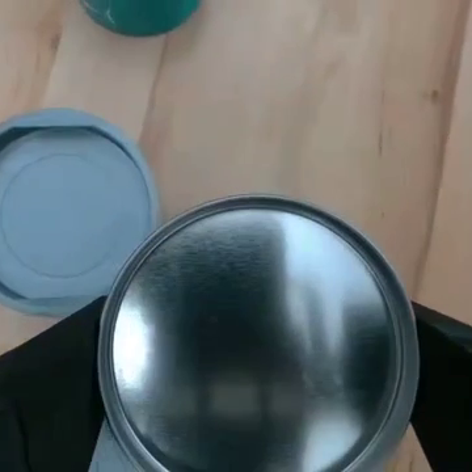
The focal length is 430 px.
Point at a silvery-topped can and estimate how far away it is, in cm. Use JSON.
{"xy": [256, 333], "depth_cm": 9.3}
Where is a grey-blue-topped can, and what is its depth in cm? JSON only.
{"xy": [54, 209], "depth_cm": 13.6}
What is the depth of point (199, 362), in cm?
9.1
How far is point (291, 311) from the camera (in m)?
0.093
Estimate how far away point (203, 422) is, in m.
0.090
